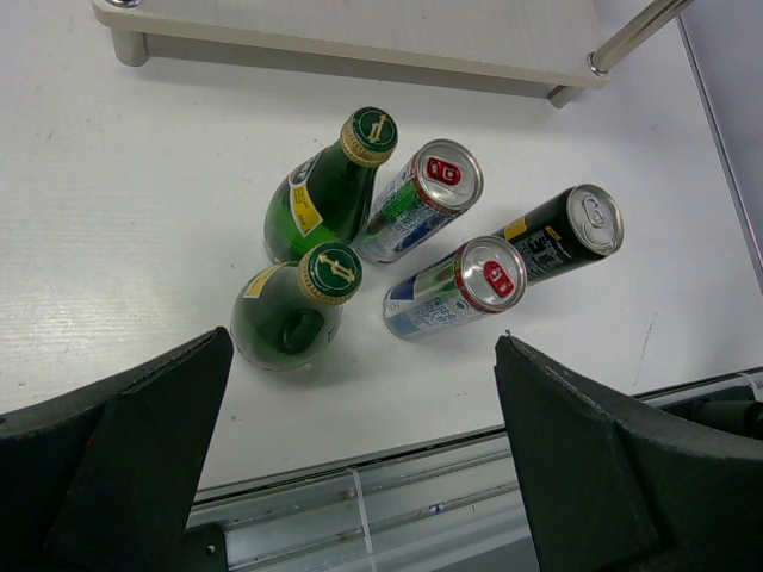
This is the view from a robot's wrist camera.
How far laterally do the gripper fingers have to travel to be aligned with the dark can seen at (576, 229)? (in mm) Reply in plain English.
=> Laterally, the dark can seen at (576, 229) lies away from the gripper tips by 140 millimeters to the right.
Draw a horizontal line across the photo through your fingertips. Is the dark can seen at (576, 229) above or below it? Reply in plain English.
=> The dark can seen at (576, 229) appears above the fingertips in the photo.
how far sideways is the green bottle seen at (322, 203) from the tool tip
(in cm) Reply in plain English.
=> The side-to-side move that centers the gripper on the green bottle seen at (322, 203) is 3 centimeters to the left.
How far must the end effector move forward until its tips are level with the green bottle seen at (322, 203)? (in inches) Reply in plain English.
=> Projected onto the approach axis, the distance from the fingertips to the green bottle seen at (322, 203) comes to 5 inches.
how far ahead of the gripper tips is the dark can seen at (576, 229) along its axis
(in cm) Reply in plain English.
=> Ignoring sideways offset, the dark can seen at (576, 229) is ahead of the fingertips along the gripper's axis by 16 centimeters.
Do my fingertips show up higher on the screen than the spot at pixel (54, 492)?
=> Yes.
